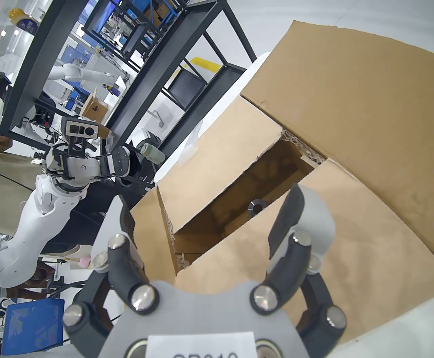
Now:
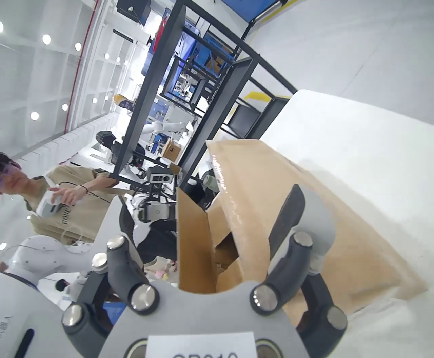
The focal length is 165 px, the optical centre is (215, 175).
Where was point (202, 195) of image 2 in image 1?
[137, 168]
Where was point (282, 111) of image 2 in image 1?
[243, 75]
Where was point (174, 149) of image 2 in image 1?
[99, 108]
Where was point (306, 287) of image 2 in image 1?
on the gripper
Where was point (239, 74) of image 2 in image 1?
[194, 21]
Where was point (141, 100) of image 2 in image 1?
[50, 19]
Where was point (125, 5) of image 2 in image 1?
out of view
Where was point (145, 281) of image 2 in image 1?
on the gripper
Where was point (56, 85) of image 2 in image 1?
out of view
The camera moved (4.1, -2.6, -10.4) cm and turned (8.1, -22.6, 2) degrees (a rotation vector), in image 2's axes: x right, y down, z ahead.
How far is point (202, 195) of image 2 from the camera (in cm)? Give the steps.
Same point in image 1: (137, 168)
Lens distortion: small
Without the rotation = (137, 168) rotated by (-8.1, 22.6, -2) degrees = (207, 193)
Shift in x = 207 - 202 = 5 px, too small to triangulate
Estimated depth ≈ 150.3 cm
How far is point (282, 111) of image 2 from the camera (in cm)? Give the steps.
Same point in image 1: (243, 75)
Lens distortion: small
Without the rotation = (243, 75) rotated by (-8.1, 22.6, -2) degrees = (310, 90)
Shift in x = 310 - 282 = 28 px
Pixels from centre = 310 - 215 = 95 px
Depth = (focal length * move right - pixels from centre * move ahead) / shift = (165 * 4.1 - 95 * (-10.4)) / 28 = (676.5 - (-988)) / 28 = 1664.5 / 28 = 59.4 cm
